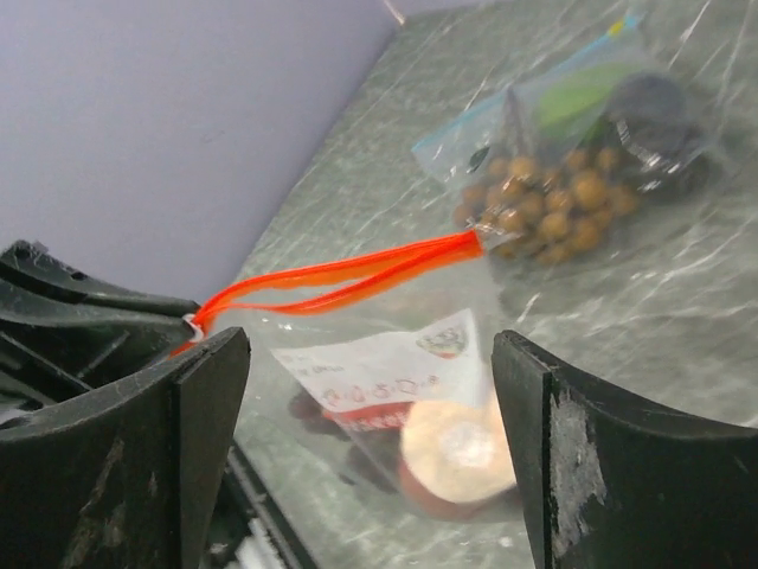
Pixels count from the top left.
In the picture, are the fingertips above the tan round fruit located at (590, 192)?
No.
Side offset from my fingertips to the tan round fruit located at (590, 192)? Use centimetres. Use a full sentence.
The lateral shift required before the jaws line up with the tan round fruit located at (590, 192) is 16.1 cm right.
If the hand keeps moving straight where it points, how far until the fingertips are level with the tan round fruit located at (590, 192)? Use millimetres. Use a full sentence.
The forward offset of the tan round fruit located at (590, 192) from the gripper's fingertips along the tool axis is 204 mm.
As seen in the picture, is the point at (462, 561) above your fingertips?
No.
